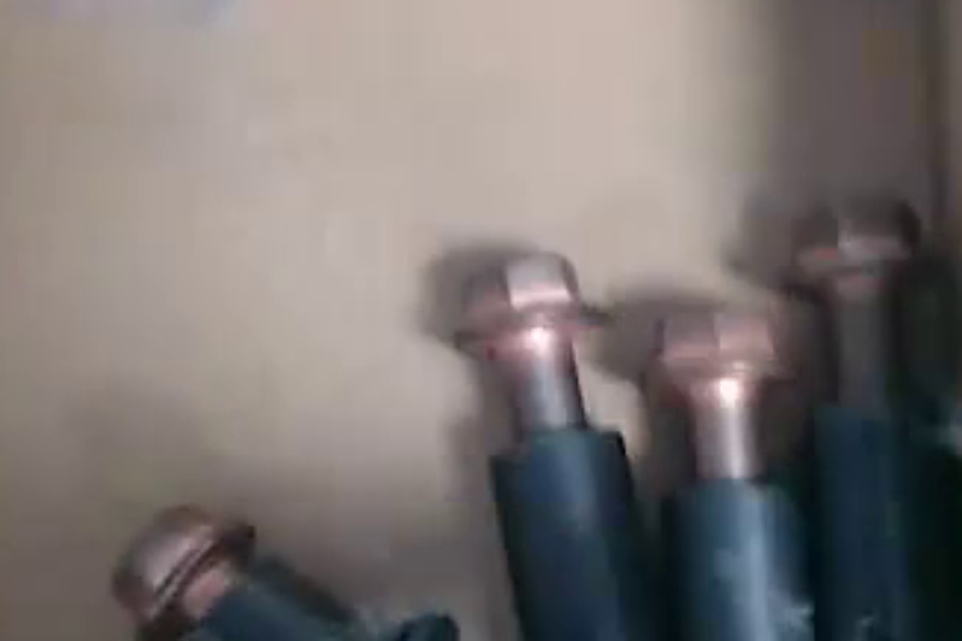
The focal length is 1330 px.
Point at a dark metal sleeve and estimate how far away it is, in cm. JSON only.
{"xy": [562, 482], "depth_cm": 16.6}
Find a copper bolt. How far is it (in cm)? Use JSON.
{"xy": [848, 246], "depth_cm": 16.4}
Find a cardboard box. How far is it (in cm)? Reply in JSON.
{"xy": [113, 45], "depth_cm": 20.2}
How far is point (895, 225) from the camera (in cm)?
16.4
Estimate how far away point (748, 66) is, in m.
0.186
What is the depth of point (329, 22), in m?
0.197
